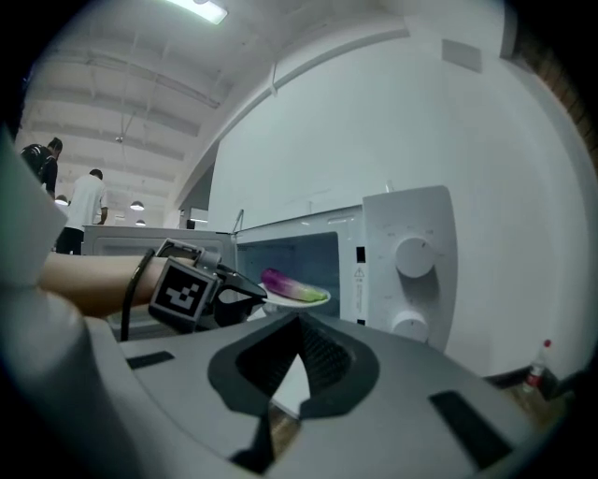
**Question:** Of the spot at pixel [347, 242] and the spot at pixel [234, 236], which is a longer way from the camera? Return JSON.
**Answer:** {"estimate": "spot at pixel [234, 236]"}

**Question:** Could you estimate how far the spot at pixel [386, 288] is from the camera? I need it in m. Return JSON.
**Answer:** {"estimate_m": 0.129}

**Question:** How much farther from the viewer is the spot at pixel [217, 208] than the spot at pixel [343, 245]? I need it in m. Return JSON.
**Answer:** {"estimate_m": 1.044}

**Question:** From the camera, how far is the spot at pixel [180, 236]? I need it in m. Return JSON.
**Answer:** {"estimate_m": 0.249}

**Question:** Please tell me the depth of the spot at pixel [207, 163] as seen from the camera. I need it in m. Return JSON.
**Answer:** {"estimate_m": 1.918}

